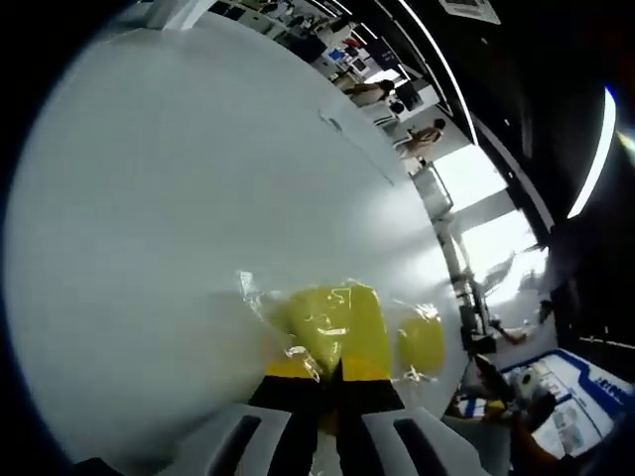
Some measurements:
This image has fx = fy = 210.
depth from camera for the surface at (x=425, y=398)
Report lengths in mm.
The depth is 237 mm.
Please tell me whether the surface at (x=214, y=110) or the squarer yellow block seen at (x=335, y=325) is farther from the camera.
It would be the surface at (x=214, y=110).
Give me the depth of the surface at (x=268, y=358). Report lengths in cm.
It's 10.4 cm away.
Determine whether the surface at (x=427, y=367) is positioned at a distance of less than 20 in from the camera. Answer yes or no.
yes
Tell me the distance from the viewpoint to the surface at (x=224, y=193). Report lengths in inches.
That's 4.9 in.
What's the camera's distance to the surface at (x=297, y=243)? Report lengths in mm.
The surface at (x=297, y=243) sits about 162 mm away.
